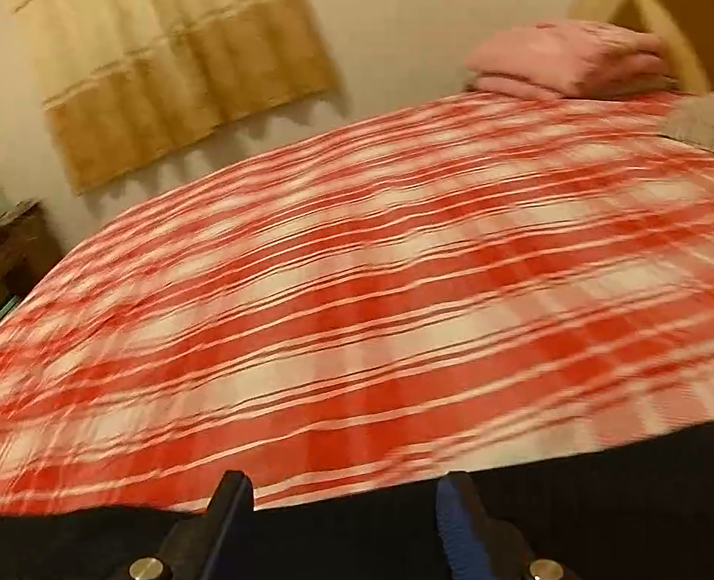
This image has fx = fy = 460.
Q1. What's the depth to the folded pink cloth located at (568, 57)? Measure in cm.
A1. About 92.8 cm.

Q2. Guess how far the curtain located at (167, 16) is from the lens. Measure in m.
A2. About 1.831 m.

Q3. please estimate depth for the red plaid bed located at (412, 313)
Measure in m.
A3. About 0.391 m.

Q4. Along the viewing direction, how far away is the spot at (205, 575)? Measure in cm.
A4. About 6.3 cm.

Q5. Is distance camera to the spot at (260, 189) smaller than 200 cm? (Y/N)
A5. Y.

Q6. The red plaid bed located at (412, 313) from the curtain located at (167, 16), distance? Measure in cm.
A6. About 223.3 cm.

